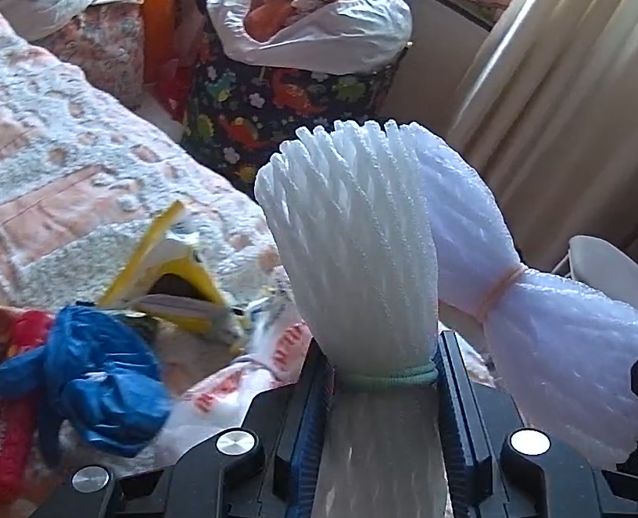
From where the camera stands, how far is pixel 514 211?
1388mm

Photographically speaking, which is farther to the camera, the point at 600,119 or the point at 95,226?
the point at 600,119

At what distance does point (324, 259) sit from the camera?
0.116 metres

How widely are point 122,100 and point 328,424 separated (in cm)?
144.7

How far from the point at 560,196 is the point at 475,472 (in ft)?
4.698

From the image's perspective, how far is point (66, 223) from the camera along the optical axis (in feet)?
0.938

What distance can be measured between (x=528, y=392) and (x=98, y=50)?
130.9 cm

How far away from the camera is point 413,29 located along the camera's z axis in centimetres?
130.1

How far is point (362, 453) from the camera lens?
10.7cm

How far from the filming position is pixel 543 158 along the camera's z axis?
127.0cm

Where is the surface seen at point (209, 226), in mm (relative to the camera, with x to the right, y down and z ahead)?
(-82, -24, 353)

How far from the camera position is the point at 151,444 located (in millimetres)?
188

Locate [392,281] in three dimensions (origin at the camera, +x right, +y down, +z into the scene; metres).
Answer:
(0.017, 0.005, 0.115)

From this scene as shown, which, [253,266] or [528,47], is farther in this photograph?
[528,47]

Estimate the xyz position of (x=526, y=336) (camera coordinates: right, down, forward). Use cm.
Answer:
(8.2, 3.2, 17.7)

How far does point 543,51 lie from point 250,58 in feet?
2.476

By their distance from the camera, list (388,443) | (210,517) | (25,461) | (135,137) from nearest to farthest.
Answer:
1. (210,517)
2. (388,443)
3. (25,461)
4. (135,137)

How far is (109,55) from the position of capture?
1.160m

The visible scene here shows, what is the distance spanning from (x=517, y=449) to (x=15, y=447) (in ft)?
0.618

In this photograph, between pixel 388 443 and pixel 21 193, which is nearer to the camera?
pixel 388 443

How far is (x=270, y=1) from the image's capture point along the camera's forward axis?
3.380 ft

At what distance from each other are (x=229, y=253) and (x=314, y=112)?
834 mm

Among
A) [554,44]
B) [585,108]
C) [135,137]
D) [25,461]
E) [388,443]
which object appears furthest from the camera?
[585,108]
